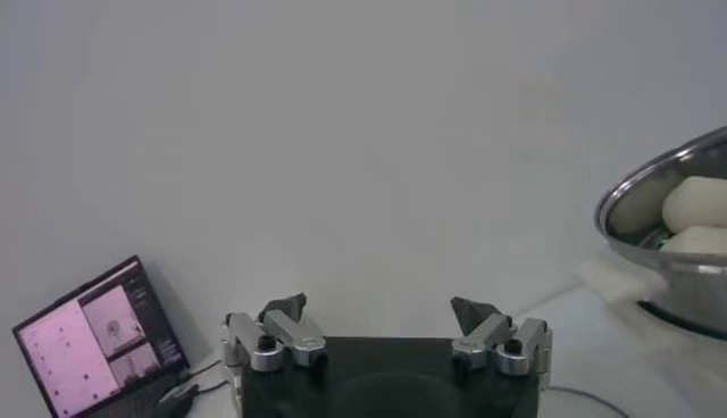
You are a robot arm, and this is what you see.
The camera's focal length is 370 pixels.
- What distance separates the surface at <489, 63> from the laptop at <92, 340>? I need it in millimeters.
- Approximately 950 millimeters.
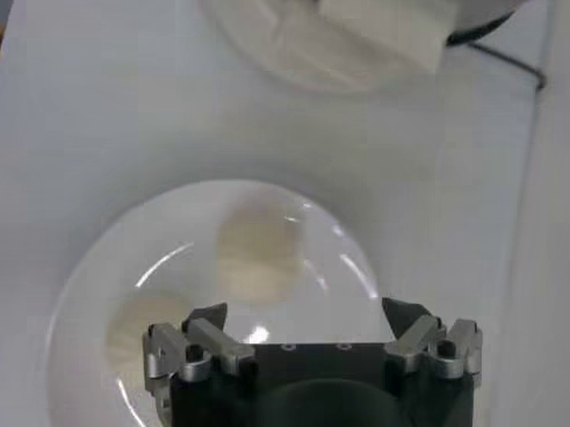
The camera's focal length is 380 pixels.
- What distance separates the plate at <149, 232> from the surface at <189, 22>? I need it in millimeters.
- Approximately 209 millimeters.
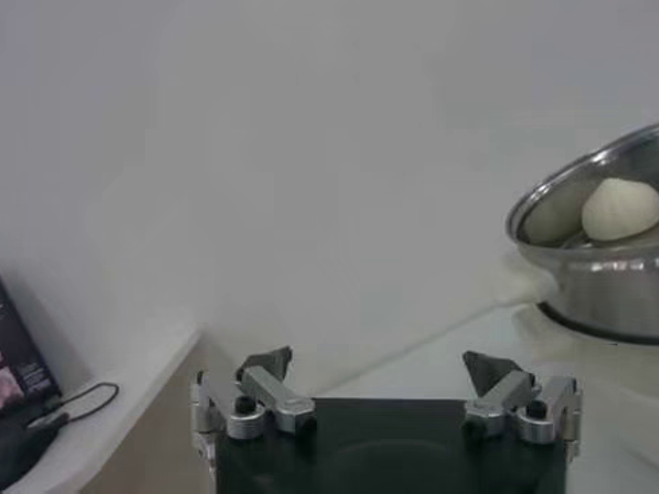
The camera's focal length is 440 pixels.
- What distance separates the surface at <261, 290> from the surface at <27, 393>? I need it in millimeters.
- Approximately 426 millimeters.
